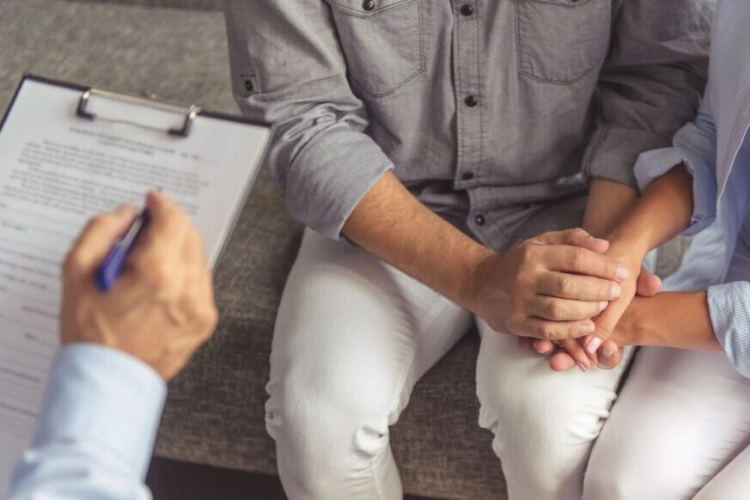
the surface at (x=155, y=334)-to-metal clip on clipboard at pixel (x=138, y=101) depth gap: 0.29 m
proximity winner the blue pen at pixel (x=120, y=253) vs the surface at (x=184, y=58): the blue pen at pixel (x=120, y=253)
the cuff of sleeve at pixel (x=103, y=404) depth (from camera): 1.02 m
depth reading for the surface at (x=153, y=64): 1.99 m
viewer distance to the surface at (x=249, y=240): 1.71 m
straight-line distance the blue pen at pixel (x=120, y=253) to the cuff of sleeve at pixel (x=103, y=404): 0.11 m
